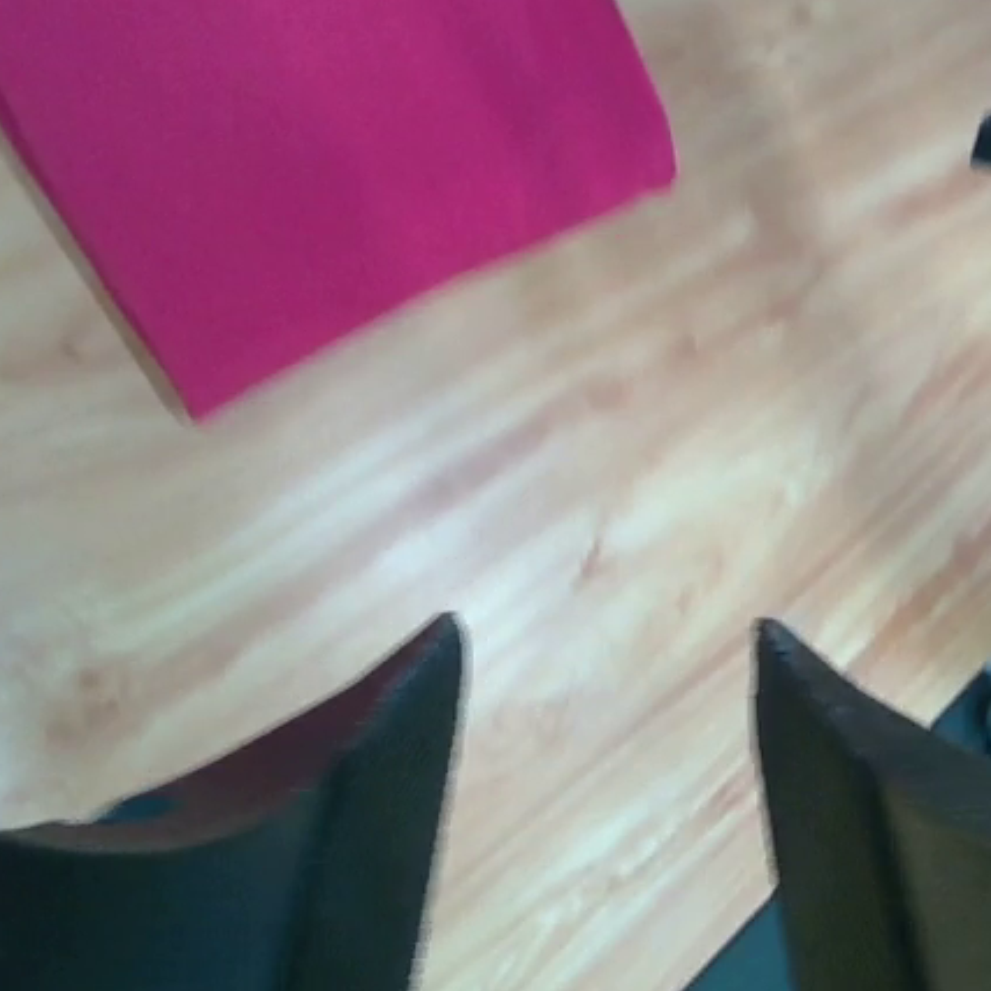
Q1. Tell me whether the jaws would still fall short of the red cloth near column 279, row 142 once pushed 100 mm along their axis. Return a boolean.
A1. true

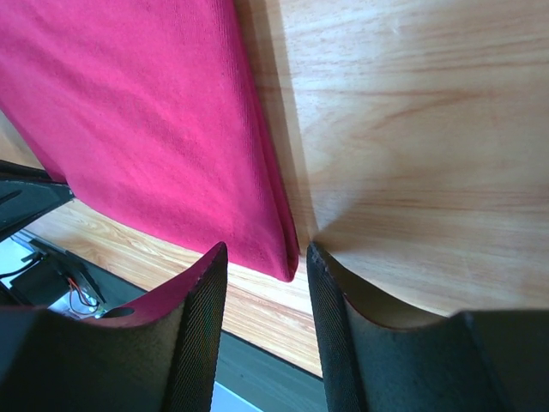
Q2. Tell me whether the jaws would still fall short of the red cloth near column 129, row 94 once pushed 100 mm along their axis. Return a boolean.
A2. false

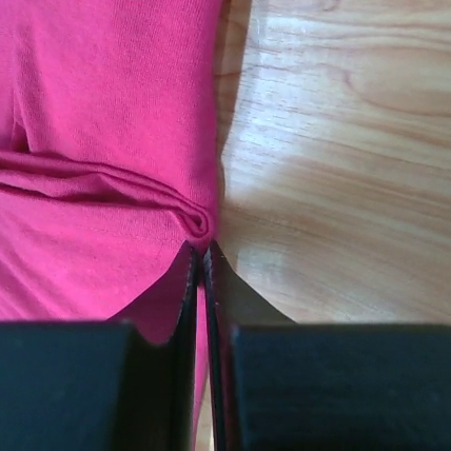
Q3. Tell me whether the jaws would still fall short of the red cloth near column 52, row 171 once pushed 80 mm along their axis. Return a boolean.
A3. false

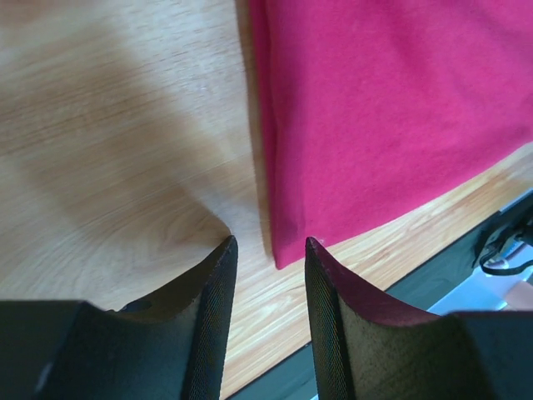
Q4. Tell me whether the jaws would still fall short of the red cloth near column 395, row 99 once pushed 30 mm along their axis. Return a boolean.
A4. true

